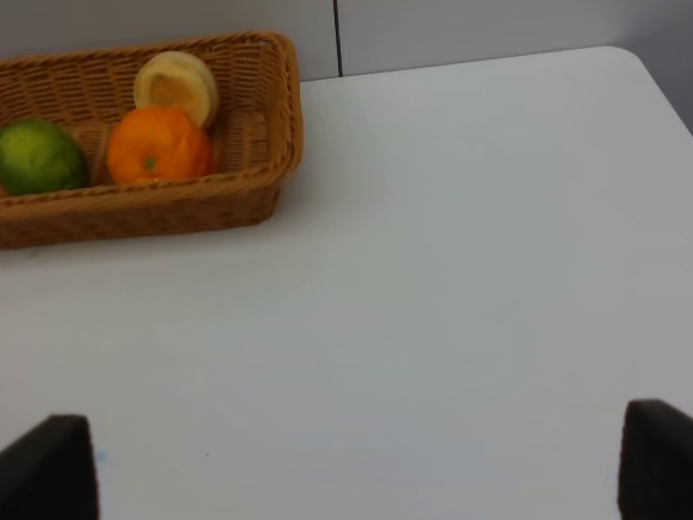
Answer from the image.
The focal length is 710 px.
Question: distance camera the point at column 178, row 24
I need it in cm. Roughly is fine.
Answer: It's roughly 60 cm from the lens.

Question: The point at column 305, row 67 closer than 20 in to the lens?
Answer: no

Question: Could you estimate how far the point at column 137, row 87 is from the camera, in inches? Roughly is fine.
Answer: The point at column 137, row 87 sits about 22 in away.

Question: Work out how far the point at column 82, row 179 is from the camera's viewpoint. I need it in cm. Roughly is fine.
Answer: About 52 cm from the camera.

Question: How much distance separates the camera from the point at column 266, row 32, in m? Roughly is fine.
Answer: I'd say 0.59 m.

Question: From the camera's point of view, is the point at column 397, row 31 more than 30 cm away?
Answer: yes

